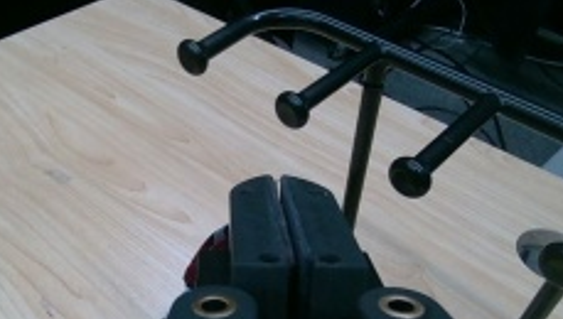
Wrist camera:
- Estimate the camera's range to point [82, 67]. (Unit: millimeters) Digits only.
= 530
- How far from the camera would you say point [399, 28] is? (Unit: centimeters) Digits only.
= 178.6
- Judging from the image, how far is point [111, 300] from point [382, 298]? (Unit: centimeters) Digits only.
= 28.9
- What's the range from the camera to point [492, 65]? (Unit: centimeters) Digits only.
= 180.6
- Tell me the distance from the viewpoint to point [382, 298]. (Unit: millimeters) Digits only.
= 74
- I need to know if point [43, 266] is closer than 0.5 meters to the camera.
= yes
